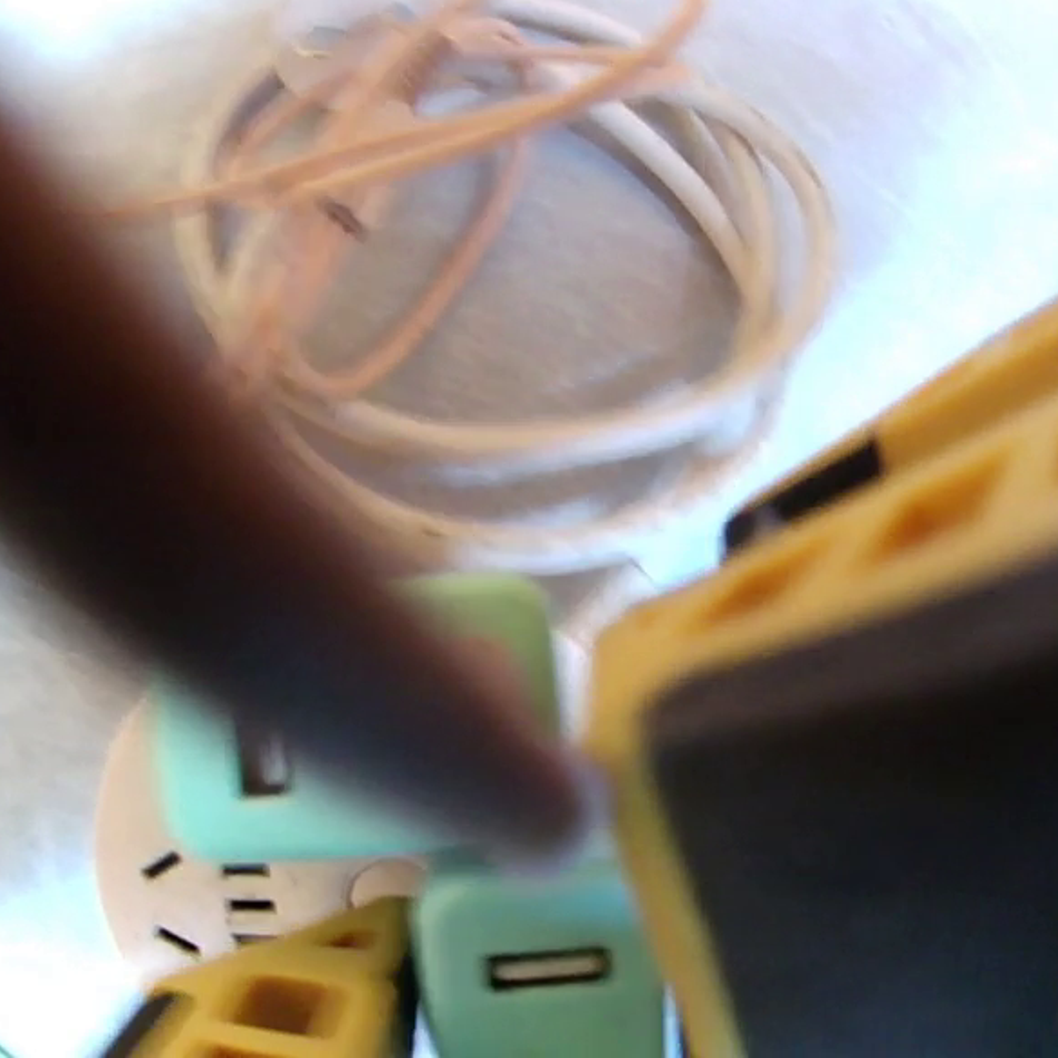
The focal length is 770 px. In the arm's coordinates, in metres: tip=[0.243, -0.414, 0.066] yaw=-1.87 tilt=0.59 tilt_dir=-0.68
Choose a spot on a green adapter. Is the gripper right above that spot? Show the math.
Green adapter: at (540, 971)
Where the gripper would land: (554, 911)
Error right in the picture ≈ -0.007 m
Error up in the picture ≈ 0.002 m
Picture right, in the arm's axes = (cos(yaw), sin(yaw)) = (cos(-1.87), sin(-1.87)) = (-0.295, -0.956)
Picture up, in the arm's axes = (-sin(yaw), cos(yaw)) = (0.956, -0.295)
Move = error right × picture right + error up × picture up = -0.007 × (-0.295, -0.956) + 0.002 × (0.956, -0.295) = (0.004, 0.006) m
Target = tip + move = (0.243, -0.414) + (0.004, 0.006) = (0.247, -0.408) m
Distance to move = √(0.004² + 0.006²) = 0.007 m
Lined up (within 0.02 m)? 0.007 < 0.02, so yes
